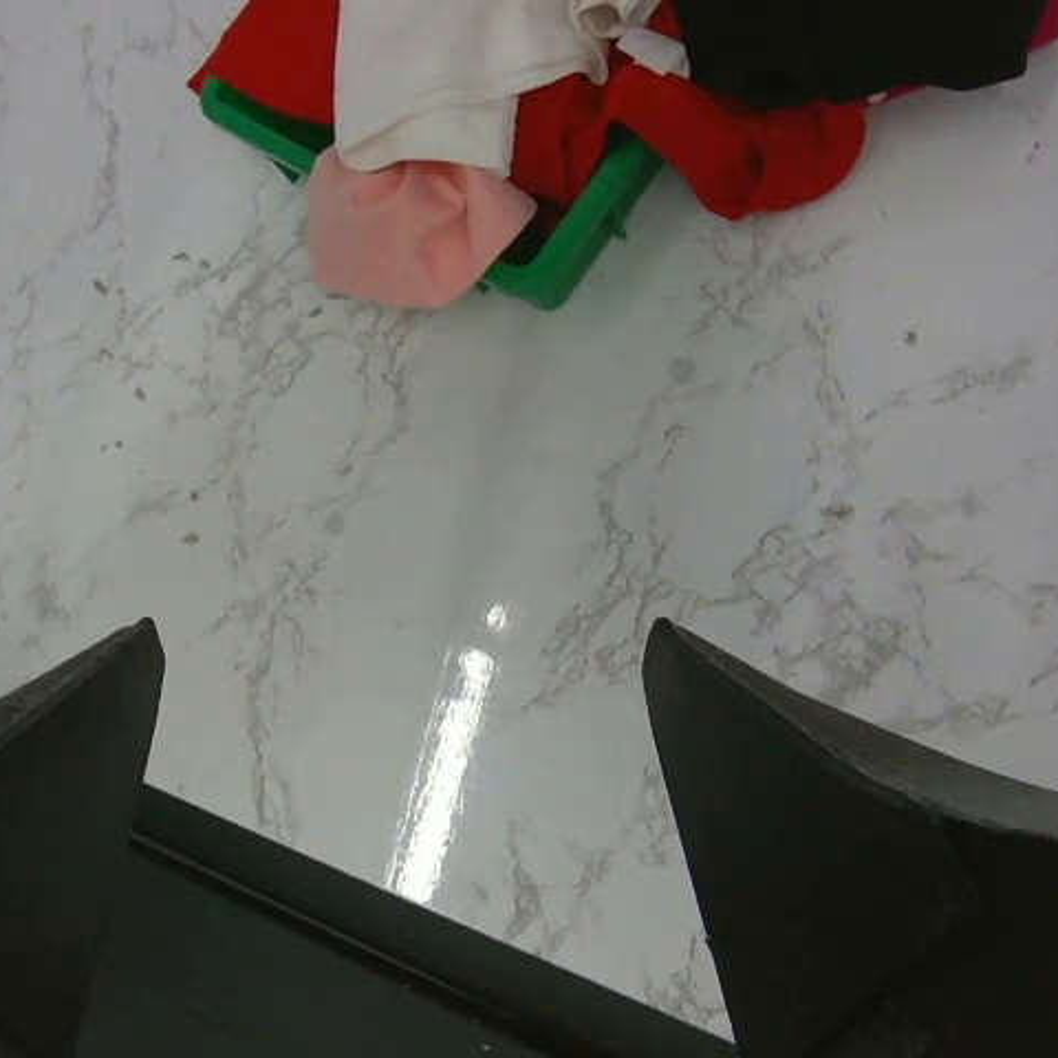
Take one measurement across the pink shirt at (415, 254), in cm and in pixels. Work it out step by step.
Physical size ≈ 6.4 cm
Edges: (409, 308), (426, 161)
Apparent size = √((426 − 409)² + (308 − 161)²) = 148 px
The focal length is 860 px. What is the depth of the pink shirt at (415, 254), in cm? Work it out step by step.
Distance = focal length × physical size / apparent size = 860 × 6.4 / 148 = 37.2 cm
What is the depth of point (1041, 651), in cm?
33.8
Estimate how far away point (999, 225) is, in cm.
37.1
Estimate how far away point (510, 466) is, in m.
0.436
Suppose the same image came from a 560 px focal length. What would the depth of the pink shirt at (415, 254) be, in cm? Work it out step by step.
Distance = focal length × physical size / apparent size = 560 × 6.4 / 148 = 24.2 cm
